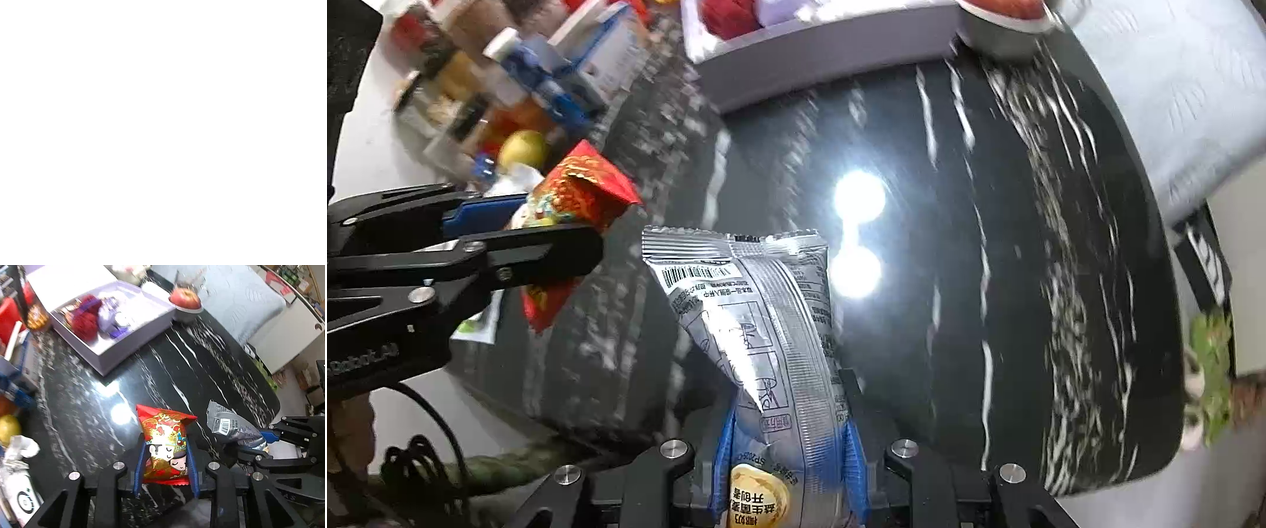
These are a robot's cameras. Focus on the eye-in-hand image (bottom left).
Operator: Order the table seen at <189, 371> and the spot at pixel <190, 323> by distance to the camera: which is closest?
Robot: It's the table seen at <189, 371>.
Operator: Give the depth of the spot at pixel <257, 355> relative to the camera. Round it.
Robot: Roughly 146 cm from the viewpoint.
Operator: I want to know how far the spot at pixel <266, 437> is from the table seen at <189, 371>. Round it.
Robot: ~20 cm
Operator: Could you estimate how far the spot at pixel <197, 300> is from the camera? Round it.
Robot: The camera is 31 cm from the spot at pixel <197, 300>.
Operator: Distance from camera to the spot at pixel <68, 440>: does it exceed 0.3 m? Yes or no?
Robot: no
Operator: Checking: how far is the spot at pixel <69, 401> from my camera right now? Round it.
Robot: I'd say 23 cm.
